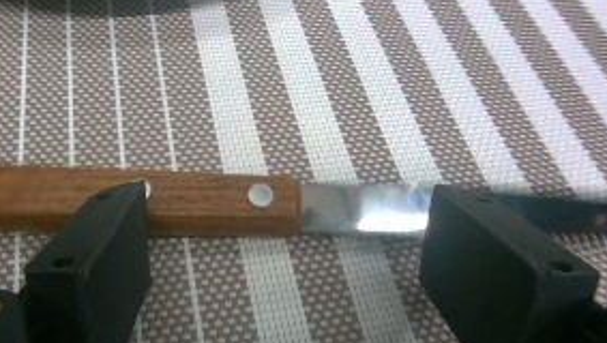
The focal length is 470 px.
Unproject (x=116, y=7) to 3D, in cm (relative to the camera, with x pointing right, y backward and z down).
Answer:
(-5.9, -14.4, -5.2)

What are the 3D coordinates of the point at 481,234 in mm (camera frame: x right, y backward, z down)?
(29, -81, 11)

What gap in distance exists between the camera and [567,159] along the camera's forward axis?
0.457ft

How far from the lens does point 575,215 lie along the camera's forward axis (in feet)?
0.423

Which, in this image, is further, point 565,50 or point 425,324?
point 565,50

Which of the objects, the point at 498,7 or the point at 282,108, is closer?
the point at 282,108

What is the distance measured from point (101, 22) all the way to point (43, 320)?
0.351ft

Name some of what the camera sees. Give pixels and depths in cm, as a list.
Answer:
- knife [61,198]: 8.7 cm
- striped mat [389,73]: 14.6 cm

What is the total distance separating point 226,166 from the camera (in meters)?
0.119

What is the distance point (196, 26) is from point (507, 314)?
0.383ft

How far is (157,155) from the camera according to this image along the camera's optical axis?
0.118 m

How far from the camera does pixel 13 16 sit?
136mm

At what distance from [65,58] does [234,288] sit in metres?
0.085

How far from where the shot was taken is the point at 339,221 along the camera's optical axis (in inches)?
4.52

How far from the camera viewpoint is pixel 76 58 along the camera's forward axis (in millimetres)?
131

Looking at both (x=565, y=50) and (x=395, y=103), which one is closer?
(x=395, y=103)

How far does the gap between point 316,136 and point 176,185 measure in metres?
0.043

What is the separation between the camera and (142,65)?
13.3cm
